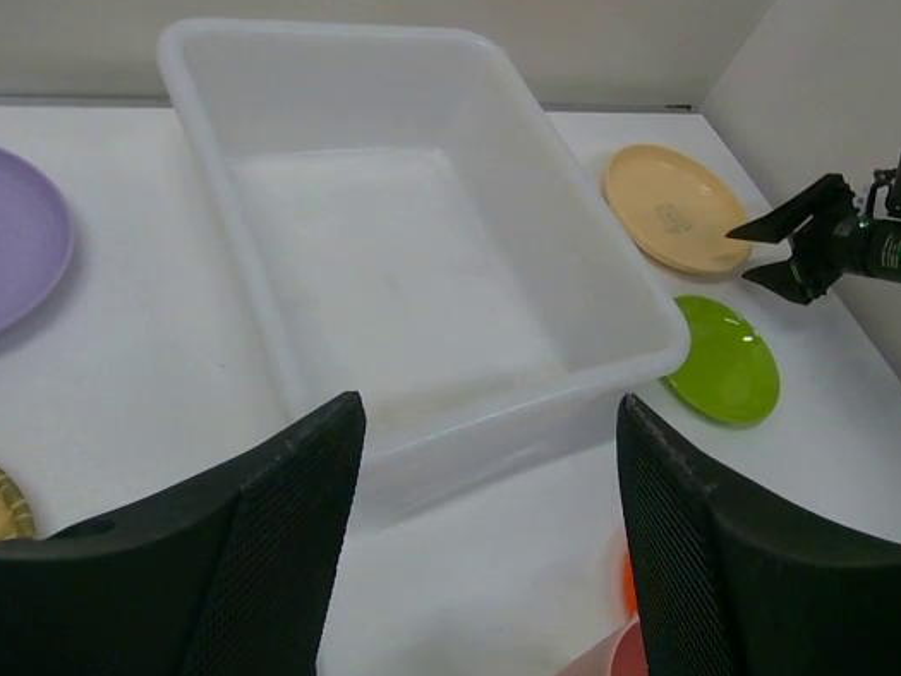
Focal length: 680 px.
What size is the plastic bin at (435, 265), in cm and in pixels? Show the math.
Physical span ≈ 41.3 cm
Opposite edges: (258, 22), (537, 440)
Span in pixels = √((537 − 258)² + (440 − 22)²) = 503 px
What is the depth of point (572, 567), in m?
0.516
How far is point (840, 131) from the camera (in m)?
0.851
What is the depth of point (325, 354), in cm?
53.7
